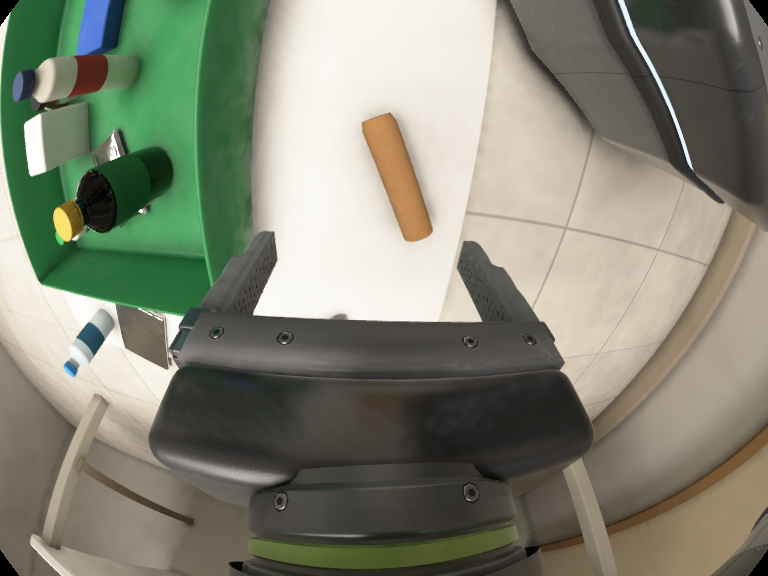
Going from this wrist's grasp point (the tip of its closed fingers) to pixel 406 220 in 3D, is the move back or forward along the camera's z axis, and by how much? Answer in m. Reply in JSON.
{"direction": "forward", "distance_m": 0.131}

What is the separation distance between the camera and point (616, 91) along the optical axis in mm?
139

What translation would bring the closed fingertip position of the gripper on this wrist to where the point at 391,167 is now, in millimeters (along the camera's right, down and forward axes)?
(16, -95, 95)

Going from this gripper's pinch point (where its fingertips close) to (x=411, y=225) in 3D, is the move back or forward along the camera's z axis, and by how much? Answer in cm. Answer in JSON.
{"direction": "forward", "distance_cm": 13.4}

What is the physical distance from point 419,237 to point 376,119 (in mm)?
134

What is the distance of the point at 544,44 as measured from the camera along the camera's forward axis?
162 mm

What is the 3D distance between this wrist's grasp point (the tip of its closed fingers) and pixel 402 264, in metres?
0.206

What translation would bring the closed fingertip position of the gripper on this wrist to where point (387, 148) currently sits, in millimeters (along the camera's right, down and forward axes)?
(12, -110, 83)

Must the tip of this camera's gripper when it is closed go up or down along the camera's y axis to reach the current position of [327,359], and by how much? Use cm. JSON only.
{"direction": "down", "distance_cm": 4.0}

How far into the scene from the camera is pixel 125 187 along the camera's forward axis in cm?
17.8

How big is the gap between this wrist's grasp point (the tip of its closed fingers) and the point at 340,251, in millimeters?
194

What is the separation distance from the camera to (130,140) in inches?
8.62

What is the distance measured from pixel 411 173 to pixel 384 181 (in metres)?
0.029

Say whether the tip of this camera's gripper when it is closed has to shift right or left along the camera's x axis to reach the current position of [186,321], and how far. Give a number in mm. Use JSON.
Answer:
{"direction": "left", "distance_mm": 61}

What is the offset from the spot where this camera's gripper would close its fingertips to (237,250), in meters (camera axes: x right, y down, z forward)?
(-0.151, -0.018, 0.113)

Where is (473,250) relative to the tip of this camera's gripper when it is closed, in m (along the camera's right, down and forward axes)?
(0.059, 0.002, -0.011)

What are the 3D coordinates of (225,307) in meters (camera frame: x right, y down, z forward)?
(-0.061, 0.007, 0.095)

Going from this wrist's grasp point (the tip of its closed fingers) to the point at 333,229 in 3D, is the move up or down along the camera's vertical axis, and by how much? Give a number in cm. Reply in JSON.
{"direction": "up", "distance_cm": 4.8}

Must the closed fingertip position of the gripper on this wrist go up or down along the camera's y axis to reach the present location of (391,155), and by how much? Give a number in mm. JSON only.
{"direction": "up", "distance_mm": 105}

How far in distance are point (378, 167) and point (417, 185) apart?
4.5 cm
